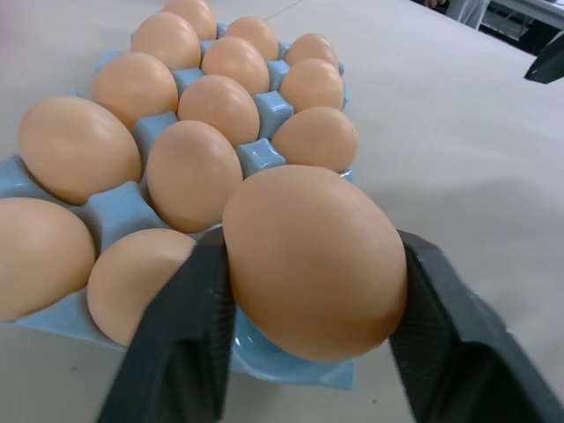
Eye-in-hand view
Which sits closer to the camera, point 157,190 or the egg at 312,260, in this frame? the egg at 312,260
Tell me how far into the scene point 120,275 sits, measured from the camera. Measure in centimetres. 10.3 centimetres
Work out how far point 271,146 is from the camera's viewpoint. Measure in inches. 6.8 inches
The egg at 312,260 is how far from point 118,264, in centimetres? 6.5 centimetres
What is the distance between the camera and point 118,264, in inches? 4.1 inches
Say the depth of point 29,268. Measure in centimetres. 10.3 centimetres
